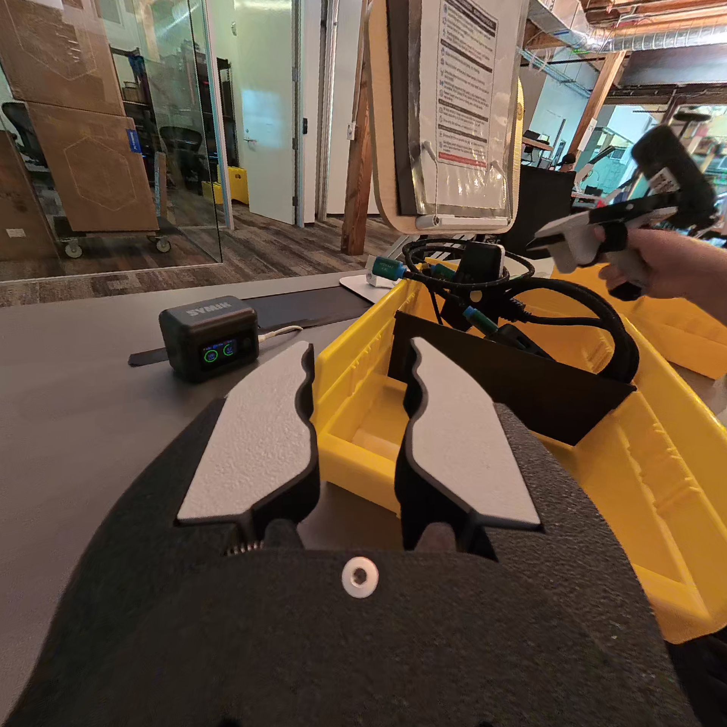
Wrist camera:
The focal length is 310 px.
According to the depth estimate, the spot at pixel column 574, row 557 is 56 mm from the camera.
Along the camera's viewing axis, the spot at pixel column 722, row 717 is 132 mm out.
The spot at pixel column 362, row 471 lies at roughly 170 mm from the camera.
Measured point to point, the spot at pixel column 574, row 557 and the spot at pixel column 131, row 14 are 5238 mm apart.
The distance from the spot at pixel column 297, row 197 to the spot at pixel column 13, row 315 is 4364 mm.
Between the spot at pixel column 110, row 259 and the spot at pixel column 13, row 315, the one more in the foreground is the spot at pixel column 13, row 315.
